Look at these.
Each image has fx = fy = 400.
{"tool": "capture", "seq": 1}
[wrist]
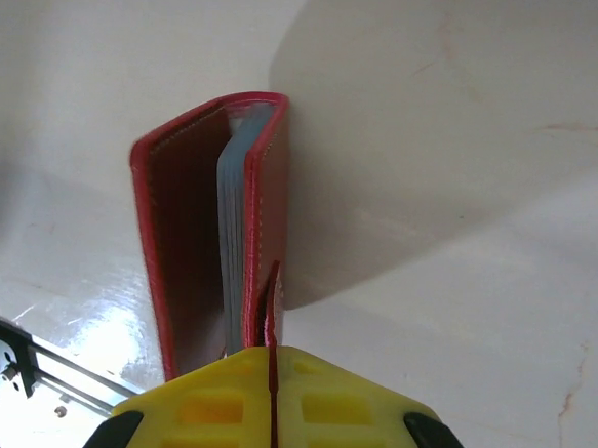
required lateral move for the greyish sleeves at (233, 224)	left
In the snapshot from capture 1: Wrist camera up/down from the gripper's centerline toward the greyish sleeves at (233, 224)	up
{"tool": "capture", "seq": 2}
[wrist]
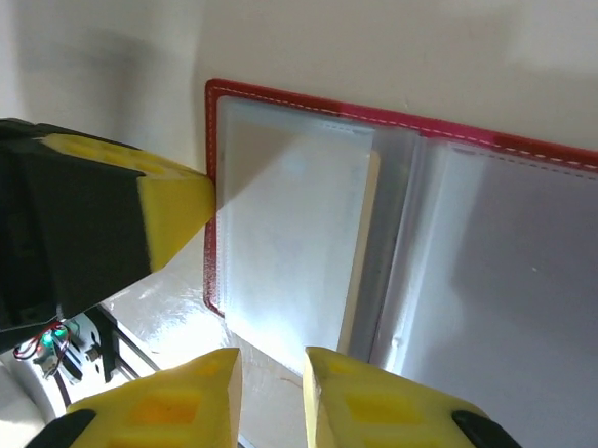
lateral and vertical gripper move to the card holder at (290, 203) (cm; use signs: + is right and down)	[0.6, -1.6]
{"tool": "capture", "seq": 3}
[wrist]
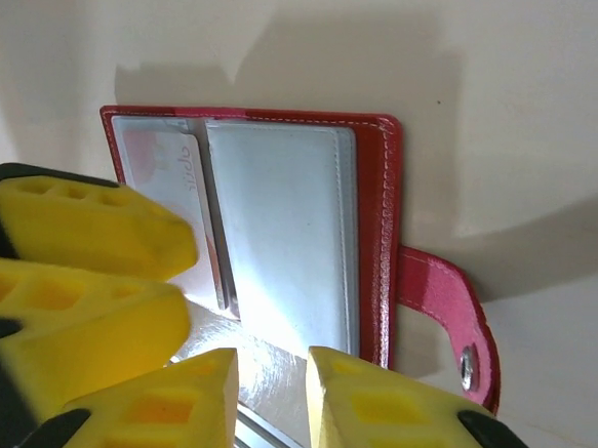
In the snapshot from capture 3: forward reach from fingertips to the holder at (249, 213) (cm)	7.0
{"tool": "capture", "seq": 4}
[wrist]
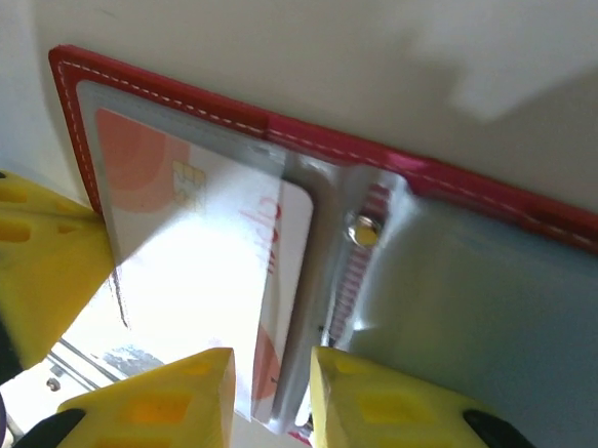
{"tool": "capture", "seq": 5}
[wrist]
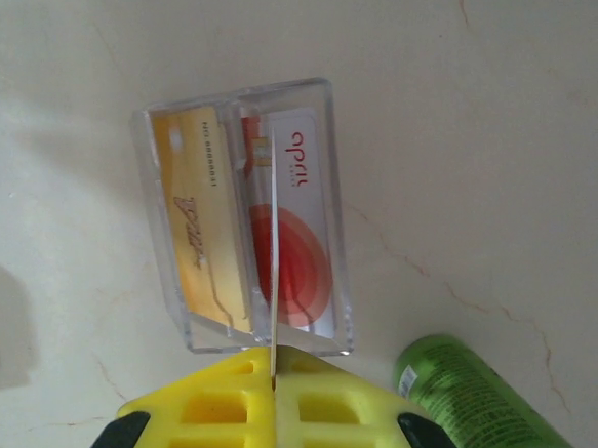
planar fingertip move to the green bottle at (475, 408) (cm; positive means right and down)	[8.7, 7.5]
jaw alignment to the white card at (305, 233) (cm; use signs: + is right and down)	[1.2, -0.2]
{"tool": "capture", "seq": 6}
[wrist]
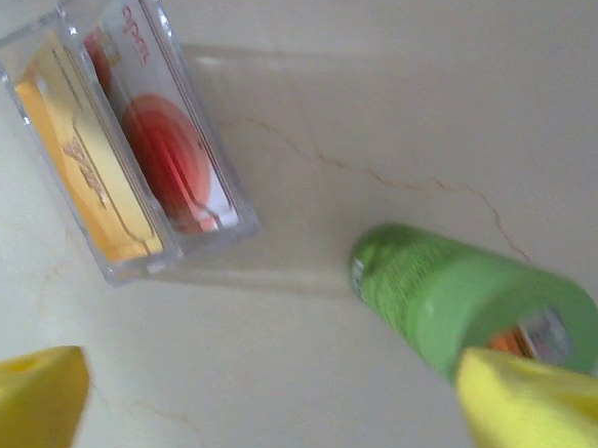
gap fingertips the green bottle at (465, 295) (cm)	7.3
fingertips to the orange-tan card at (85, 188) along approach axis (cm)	9.7
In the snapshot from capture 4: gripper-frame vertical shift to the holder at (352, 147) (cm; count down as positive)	-5.4
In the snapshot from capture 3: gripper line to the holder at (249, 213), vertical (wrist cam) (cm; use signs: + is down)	-0.6
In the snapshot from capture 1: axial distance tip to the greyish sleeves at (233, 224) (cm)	3.1
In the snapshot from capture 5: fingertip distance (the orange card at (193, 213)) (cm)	9.2
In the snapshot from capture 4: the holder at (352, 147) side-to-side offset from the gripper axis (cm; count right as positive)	1.2
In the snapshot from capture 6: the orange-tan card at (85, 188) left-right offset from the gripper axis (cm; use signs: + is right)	-8.3
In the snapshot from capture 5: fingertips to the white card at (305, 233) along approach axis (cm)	6.3
